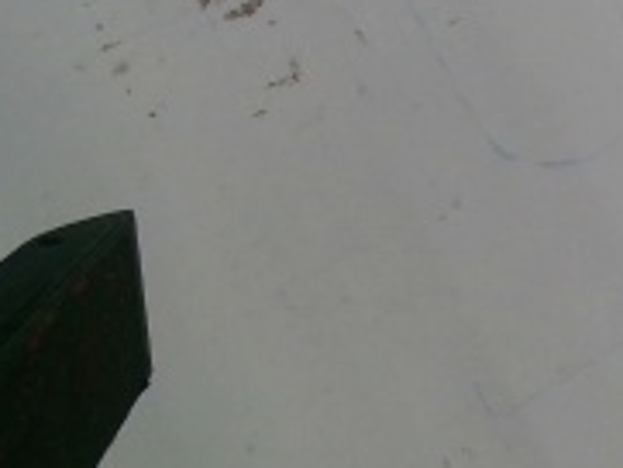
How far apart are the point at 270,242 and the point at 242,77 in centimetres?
6.7

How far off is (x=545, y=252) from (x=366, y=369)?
84 millimetres

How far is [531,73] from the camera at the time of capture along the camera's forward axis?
0.300 meters

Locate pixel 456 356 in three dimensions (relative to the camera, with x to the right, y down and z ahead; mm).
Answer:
(57, 47, 287)

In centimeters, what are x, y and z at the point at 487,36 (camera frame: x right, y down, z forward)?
(7.4, -8.3, 30.2)

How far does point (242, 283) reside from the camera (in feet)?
0.960

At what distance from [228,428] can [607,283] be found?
0.515 ft

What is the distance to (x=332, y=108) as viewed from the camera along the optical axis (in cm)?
30.0

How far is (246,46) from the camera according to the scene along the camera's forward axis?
30.4 cm

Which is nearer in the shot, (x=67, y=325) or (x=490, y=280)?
(x=67, y=325)

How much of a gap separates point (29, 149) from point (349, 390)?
0.153 m

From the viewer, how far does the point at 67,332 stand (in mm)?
76

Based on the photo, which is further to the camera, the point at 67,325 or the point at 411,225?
the point at 411,225

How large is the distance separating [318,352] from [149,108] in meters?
0.116

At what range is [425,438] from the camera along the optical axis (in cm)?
28.4

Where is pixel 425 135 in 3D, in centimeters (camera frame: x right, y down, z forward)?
(4.6, -4.0, 29.8)

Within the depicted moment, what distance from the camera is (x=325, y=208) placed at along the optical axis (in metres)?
0.295

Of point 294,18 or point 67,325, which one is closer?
point 67,325

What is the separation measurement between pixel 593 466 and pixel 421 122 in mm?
151

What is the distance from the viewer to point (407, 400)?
11.26 inches

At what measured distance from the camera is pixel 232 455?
0.286 metres
